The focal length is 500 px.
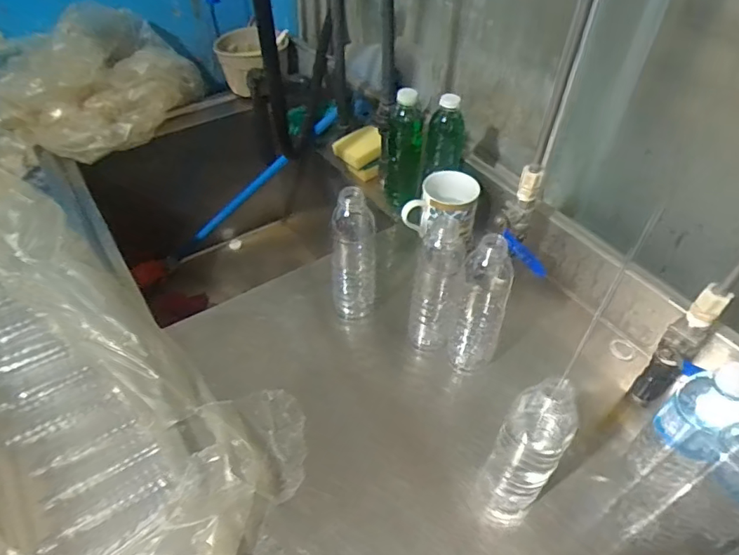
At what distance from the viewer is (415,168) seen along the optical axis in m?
0.854

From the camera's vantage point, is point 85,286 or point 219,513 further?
point 85,286

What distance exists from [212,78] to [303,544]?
44.80 inches

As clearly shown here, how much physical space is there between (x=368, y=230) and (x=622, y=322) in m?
0.382

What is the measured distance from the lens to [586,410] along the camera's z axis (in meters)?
0.644

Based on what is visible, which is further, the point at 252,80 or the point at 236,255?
the point at 236,255

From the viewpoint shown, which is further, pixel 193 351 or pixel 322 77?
pixel 322 77

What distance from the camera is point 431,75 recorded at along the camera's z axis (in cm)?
104.0

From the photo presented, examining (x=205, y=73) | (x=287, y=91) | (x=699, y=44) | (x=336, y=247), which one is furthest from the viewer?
(x=205, y=73)

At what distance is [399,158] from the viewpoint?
33.25 inches

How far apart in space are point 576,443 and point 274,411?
37.7cm

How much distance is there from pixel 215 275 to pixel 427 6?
0.771 meters

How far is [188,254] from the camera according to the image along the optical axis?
1.303m

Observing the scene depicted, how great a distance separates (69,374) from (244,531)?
483 mm

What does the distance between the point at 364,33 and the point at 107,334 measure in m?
0.913

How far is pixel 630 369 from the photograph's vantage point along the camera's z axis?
69.1 cm

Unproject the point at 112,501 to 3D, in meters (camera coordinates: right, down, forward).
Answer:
(-0.403, 0.351, 0.793)

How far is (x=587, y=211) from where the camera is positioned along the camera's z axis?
80.2 centimetres

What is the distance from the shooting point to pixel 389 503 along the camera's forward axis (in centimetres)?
57.2

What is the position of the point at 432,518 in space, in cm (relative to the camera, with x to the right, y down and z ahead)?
(7.1, 27.0, 56.6)

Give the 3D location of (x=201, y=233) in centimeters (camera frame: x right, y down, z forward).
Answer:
(-40.5, -10.5, 121.4)

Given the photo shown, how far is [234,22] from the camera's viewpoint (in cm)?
116.0

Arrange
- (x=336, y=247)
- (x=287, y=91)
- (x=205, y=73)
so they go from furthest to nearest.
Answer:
(x=205, y=73)
(x=287, y=91)
(x=336, y=247)
